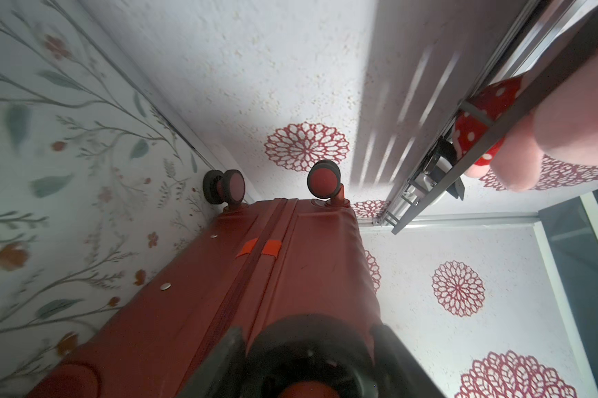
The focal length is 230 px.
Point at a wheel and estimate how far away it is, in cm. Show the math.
Pixel: (325, 171)
Edge pixels: (307, 179), (340, 179)
Size in pixels = 340 - 307 = 33 px
Physical size ~ 4.9 cm
Distance from the camera = focal length * physical size / size in pixels = 230 * 4.9 / 33 = 34.2 cm
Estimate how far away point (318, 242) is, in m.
0.258
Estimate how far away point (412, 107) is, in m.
0.348
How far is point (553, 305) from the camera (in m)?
0.746
